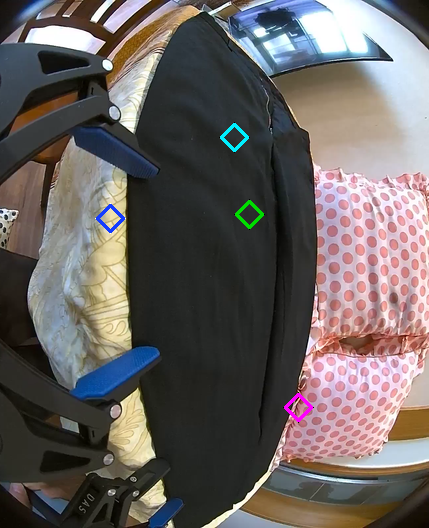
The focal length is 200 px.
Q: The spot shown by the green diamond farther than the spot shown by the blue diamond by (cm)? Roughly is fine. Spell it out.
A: Ten centimetres
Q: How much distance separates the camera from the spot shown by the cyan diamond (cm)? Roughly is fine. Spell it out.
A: Eighteen centimetres
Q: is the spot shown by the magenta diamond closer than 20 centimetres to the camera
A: No
